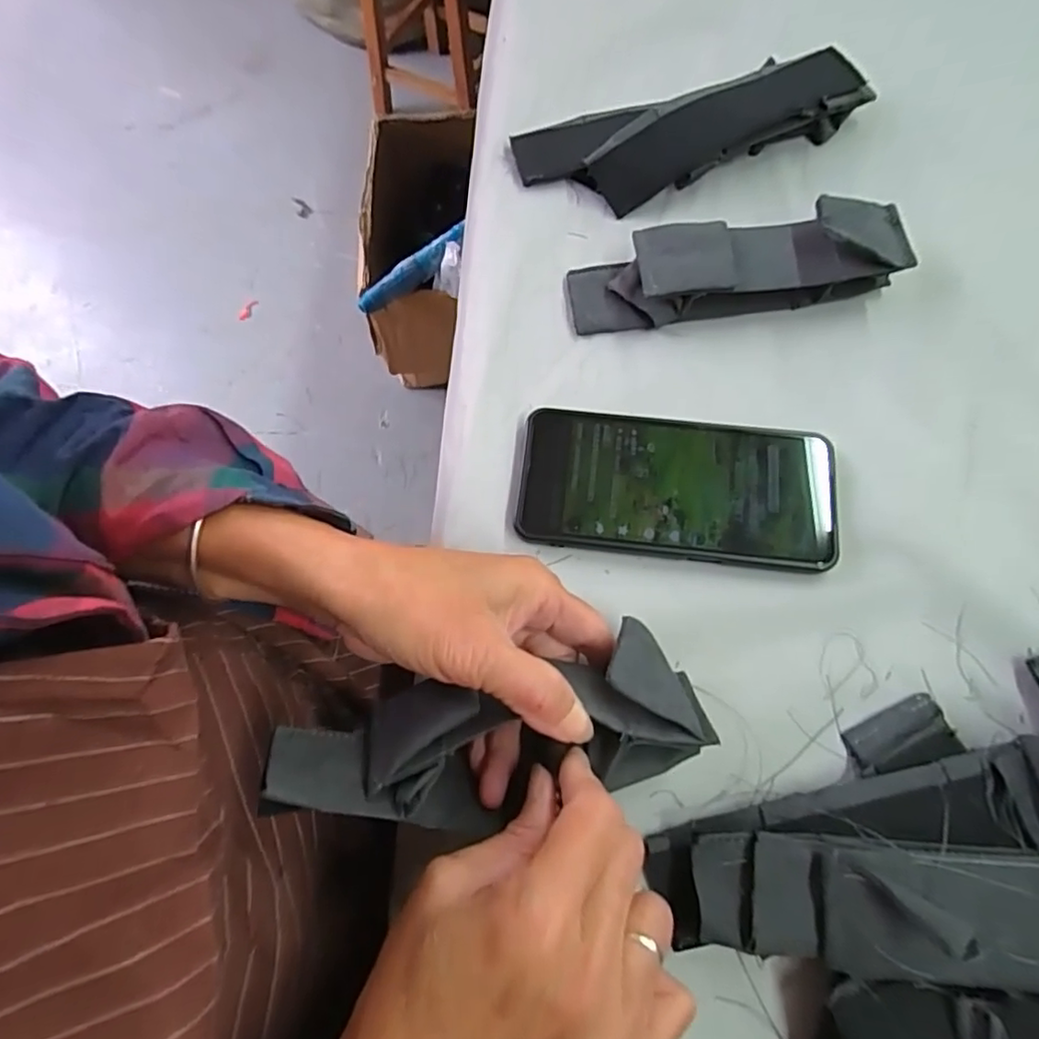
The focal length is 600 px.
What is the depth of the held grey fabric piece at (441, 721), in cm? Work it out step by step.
Edge pixels: (280, 804), (685, 673)
Physical size across the view ≈ 17.5 cm
Size in pixels = √((685 − 280)² + (804 − 673)²) = 426 px
Distance from the camera = focal length × physical size ÷ size in pixels = 600 × 17.5 ÷ 426 = 24.6 cm
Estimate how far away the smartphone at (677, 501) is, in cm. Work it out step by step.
Edge pixels: (520, 478), (835, 507)
Physical size across the view ≈ 16.7 cm
Size in pixels = √((835 − 520)² + (507 − 478)²) = 316 px
Distance from the camera = focal length × physical size ÷ size in pixels = 600 × 16.7 ÷ 316 = 31.7 cm
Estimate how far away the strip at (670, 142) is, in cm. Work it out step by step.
Edge pixels: (523, 184), (867, 82)
Physical size across the view ≈ 23.2 cm
Size in pixels = √((867 − 523)² + (184 − 82)²) = 359 px
Distance from the camera = focal length × physical size ÷ size in pixels = 600 × 23.2 ÷ 359 = 38.8 cm
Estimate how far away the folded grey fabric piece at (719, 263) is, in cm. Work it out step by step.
Edge pixels: (564, 296), (907, 235)
Physical size across the view ≈ 20.2 cm
Size in pixels = √((907 − 564)² + (296 − 235)²) = 348 px
Distance from the camera = focal length × physical size ÷ size in pixels = 600 × 20.2 ÷ 348 = 34.8 cm
